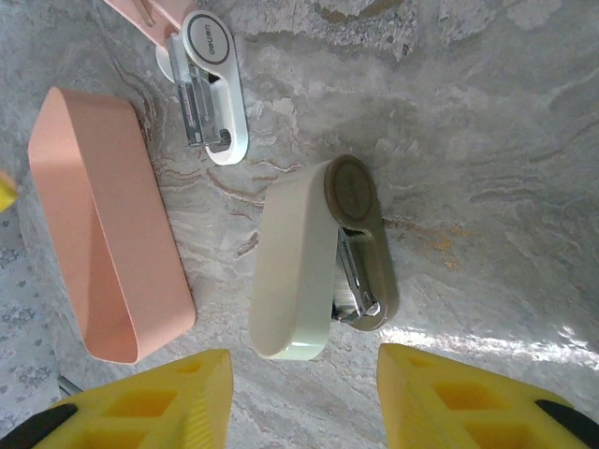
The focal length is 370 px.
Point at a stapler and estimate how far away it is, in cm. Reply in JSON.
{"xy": [323, 257], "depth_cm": 11.1}
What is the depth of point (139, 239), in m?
0.23
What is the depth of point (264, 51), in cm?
15.7
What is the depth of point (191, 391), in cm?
6.9
